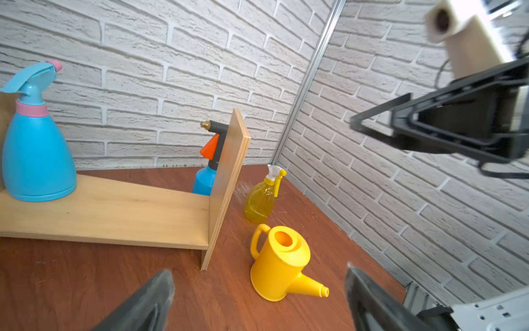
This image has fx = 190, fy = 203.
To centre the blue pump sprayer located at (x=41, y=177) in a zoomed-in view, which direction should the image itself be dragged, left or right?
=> right
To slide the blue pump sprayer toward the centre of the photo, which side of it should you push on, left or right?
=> left
